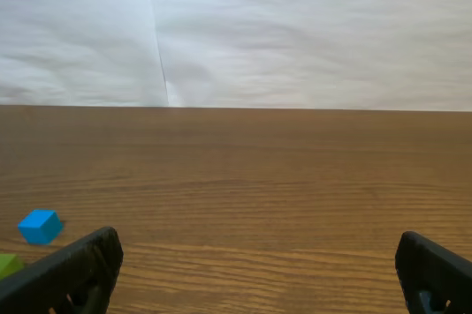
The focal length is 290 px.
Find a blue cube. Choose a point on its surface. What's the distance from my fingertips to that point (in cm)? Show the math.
Where the fingertips would meet: pixel (257, 247), depth ≈ 9.9 cm
Blue cube: pixel (41, 226), depth ≈ 31.1 cm
Ahead = object depth − fingertip depth = 31.1 − 9.9 = 21.2 cm
Right of the fingertips ≈ -23.4 cm
Down from the fingertips ≈ 4.3 cm
Total distance = √(ahead² + right² + down²) = √(21.2² + (-23.4)² + 4.3²) = 31.9 cm
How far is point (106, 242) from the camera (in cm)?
9.0
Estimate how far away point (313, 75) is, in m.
0.59
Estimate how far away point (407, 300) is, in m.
0.09
